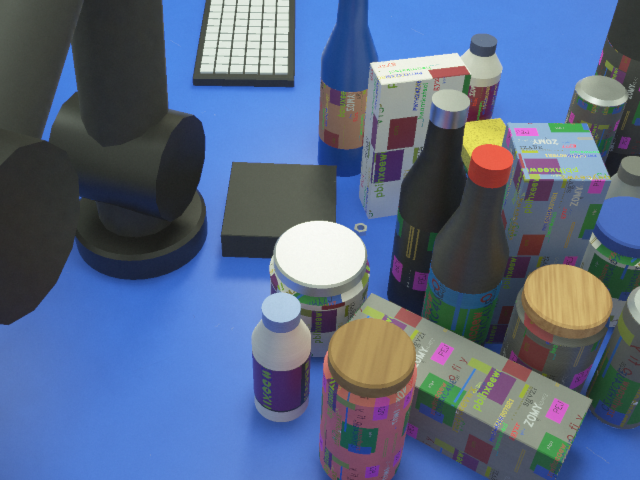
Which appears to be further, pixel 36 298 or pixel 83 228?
pixel 83 228

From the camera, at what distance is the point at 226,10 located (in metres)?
1.151

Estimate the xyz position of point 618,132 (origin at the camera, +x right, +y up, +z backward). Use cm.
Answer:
(32.6, 11.7, -89.0)

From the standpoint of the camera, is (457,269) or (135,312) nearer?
(457,269)

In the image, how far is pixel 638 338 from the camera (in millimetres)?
622

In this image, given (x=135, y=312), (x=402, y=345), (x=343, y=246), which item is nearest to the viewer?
(x=402, y=345)

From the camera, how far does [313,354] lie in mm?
735

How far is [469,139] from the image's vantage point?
0.936 m

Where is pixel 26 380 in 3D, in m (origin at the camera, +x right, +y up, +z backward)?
(-0.258, -0.124, -0.717)

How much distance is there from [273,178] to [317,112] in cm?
17.5

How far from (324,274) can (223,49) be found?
500mm

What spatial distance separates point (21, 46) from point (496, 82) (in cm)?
62.2

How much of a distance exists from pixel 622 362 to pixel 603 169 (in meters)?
0.154

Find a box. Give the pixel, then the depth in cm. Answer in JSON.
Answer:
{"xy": [400, 122], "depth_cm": 79.4}

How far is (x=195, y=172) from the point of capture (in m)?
0.797

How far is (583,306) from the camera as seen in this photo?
632 millimetres

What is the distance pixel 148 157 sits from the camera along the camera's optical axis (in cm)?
71.7

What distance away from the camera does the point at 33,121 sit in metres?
0.464
